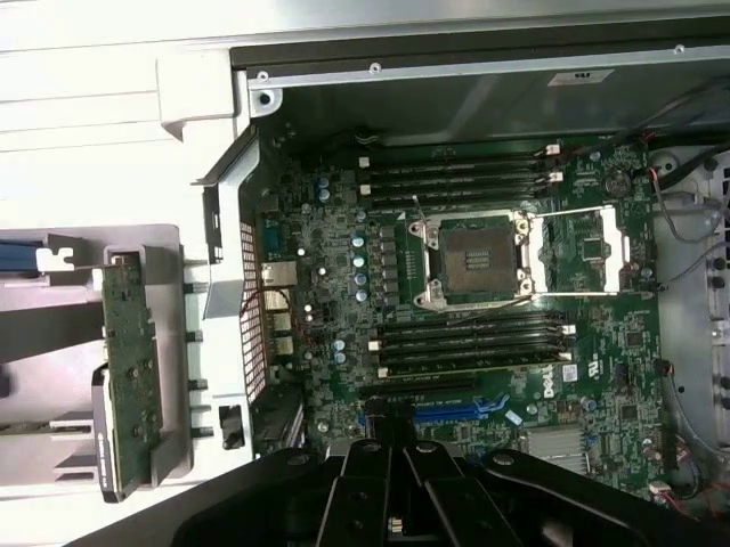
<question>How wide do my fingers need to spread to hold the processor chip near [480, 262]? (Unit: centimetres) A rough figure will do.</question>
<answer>6 centimetres</answer>
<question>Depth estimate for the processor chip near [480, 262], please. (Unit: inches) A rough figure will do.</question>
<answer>14 inches</answer>
